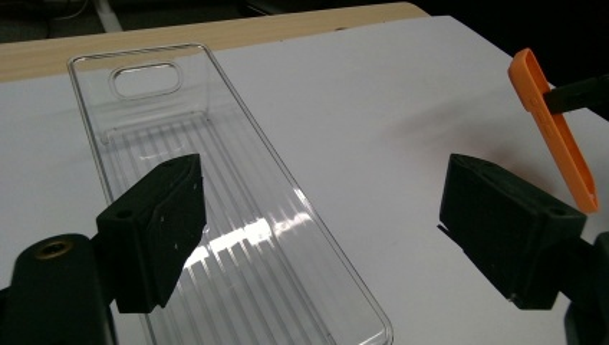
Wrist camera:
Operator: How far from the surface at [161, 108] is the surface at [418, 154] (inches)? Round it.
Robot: Around 11 inches.
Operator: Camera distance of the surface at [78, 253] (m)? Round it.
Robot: Around 0.06 meters.
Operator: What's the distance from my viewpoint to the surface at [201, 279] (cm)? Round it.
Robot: Around 21 centimeters.
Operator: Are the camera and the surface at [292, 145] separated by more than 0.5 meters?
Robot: Nope.
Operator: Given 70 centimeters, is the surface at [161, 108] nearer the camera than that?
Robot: Yep.
